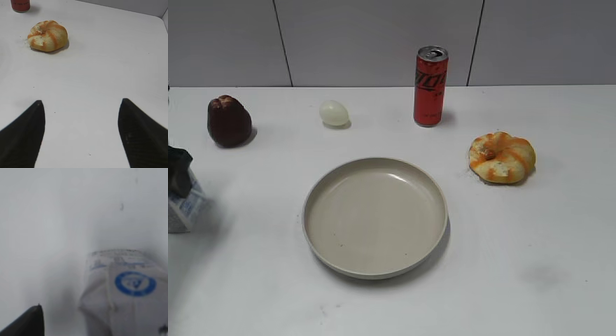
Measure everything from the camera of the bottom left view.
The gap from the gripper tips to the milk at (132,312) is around 5 centimetres.
